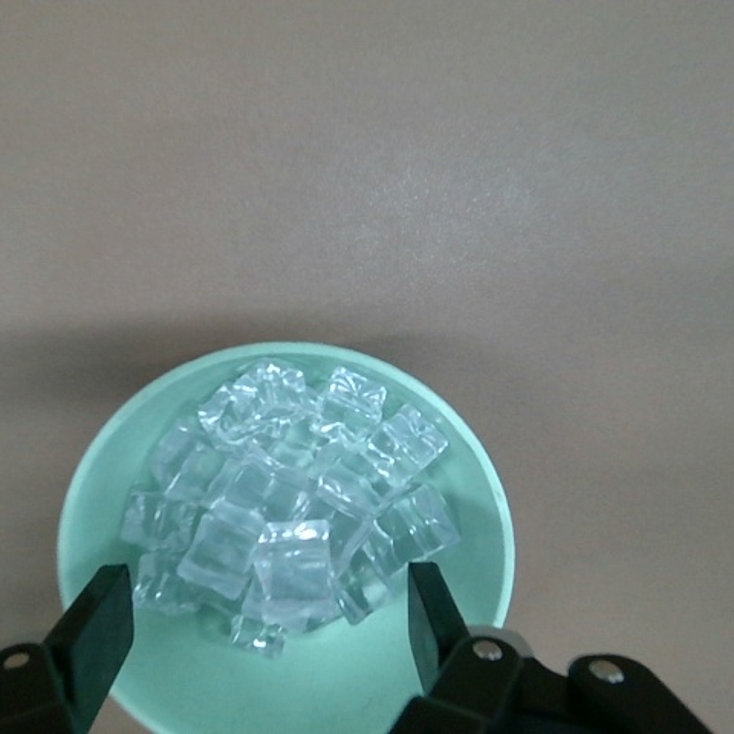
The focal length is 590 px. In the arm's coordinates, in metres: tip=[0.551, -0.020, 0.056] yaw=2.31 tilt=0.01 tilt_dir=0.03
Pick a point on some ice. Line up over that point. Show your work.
Ice: pixel (217, 561)
Going straight down, the gripper lands at: (275, 531)
Offset right in the picture ≈ -0.020 m
Offset up in the picture ≈ -0.012 m
Picture right, in the arm's axes = (cos(yaw), sin(yaw)) = (cos(2.31), sin(2.31)) = (-0.674, 0.739)
Picture up, in the arm's axes = (-sin(yaw), cos(yaw)) = (-0.739, -0.674)
Move = offset right × picture right + offset up × picture up = -0.020 × (-0.674, 0.739) + (-0.012) × (-0.739, -0.674) = (0.022, -0.007) m
New position = tip + move = (0.551, -0.020) + (0.022, -0.007) = (0.573, -0.027) m
Distance to move = √(0.022² + (-0.007)²) = 0.023 m
Lined up before moving (within 0.02 m)? 0.023 ≥ 0.02, so no
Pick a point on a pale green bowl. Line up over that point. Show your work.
Pale green bowl: pixel (343, 679)
Going straight down, the gripper lands at: (275, 531)
Offset right in the picture ≈ 0.022 m
Offset up in the picture ≈ -0.051 m
Picture right, in the arm's axes = (cos(yaw), sin(yaw)) = (cos(2.31), sin(2.31)) = (-0.674, 0.739)
Picture up, in the arm's axes = (-sin(yaw), cos(yaw)) = (-0.739, -0.674)
Move = offset right × picture right + offset up × picture up = 0.022 × (-0.674, 0.739) + (-0.051) × (-0.739, -0.674) = (0.023, 0.051) m
New position = tip + move = (0.551, -0.020) + (0.023, 0.051) = (0.574, 0.031) m
Distance to move = √(0.023² + 0.051²) = 0.056 m
Lined up before moving (within 0.02 m)? 0.056 ≥ 0.02, so no
